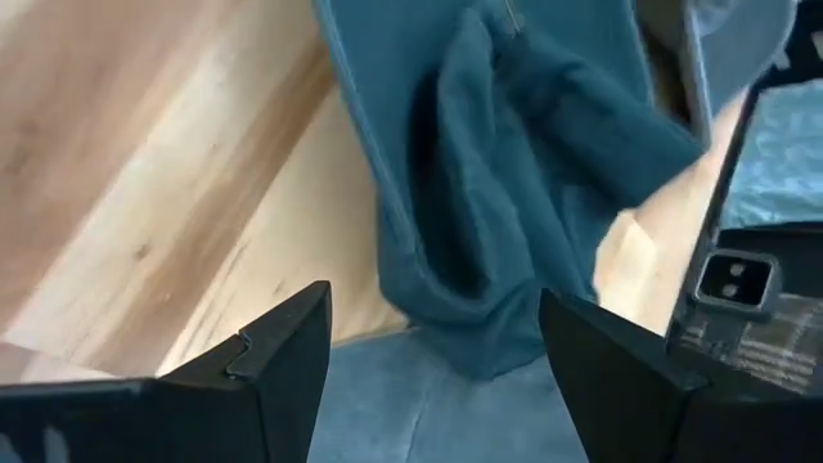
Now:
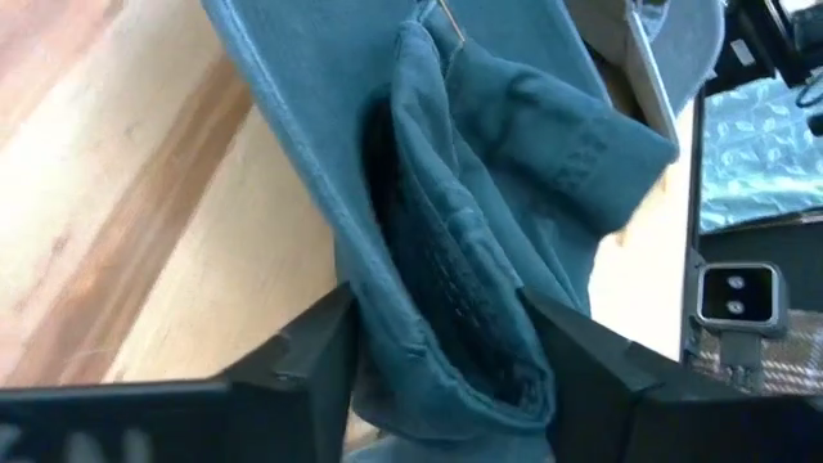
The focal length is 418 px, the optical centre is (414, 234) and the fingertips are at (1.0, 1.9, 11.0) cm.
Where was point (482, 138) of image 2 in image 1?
[530, 114]
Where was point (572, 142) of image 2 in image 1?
[603, 128]
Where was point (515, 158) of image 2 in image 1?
[553, 134]
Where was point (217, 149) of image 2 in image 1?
[310, 112]
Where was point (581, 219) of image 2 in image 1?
[603, 191]
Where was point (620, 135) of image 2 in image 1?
[646, 128]
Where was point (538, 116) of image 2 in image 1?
[577, 101]
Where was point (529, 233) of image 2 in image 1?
[553, 196]
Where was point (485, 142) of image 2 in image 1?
[532, 117]
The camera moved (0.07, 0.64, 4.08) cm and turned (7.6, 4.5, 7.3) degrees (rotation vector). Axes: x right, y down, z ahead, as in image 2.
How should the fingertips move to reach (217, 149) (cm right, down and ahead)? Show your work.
In image 1: (310, 112)
Lens distortion: small
Without the rotation = (310, 112) rotated by (-7.6, -4.5, -7.3) degrees = (267, 184)
Parallax in x = 267 - 217 = 50 px
Pixels from centre = 267 - 414 = -147 px
Depth = (focal length * move right - pixels from centre * move ahead) / parallax = (418 * 0.07 - (-147) * 4.08) / 50 = (29.26 - (-599.76)) / 50 = 629.02 / 50 = 12.6 cm
Right of the camera = (x - centre x) * depth / focal length = (217 - 414) * 12.6 / 418 = -5.9 cm
Down from the camera = (y - centre y) * depth / focal length = (149 - 234) * 12.6 / 418 = -2.6 cm
From the fingertips = (right, down, depth) - fingertips = (-5.9, -2.6, 12.6) - (1.0, 1.9, 11.0) = (-6.9, -4.5, 1.6) cm
Between the fingers? no
